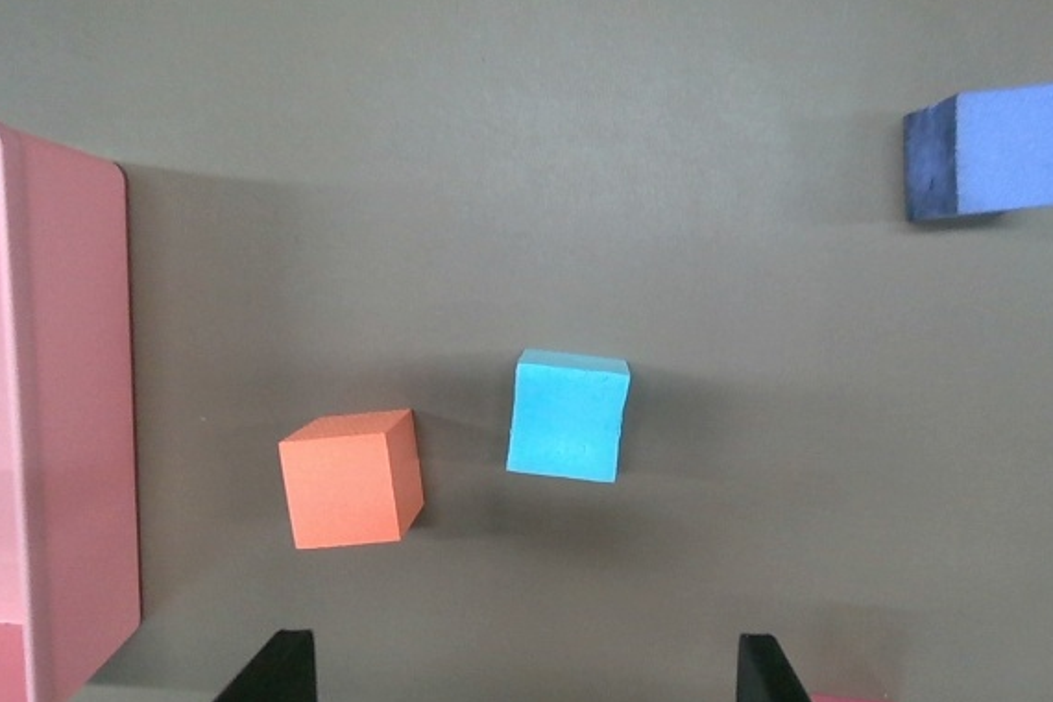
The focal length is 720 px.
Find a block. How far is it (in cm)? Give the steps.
Pixel: (571, 398)
Endpoints: (513, 410), (622, 422)
Size in the image = √((622 - 513)² + (422 - 410)²) = 110 px
Physical size ≈ 5.7 cm
Distance = focal length × physical size / size in the image = 720 × 5.7 / 110 = 37.3 cm
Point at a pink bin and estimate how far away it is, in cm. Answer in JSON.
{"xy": [58, 501], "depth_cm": 37.3}
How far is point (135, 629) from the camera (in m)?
0.461
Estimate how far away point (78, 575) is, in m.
0.395
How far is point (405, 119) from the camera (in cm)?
41.2
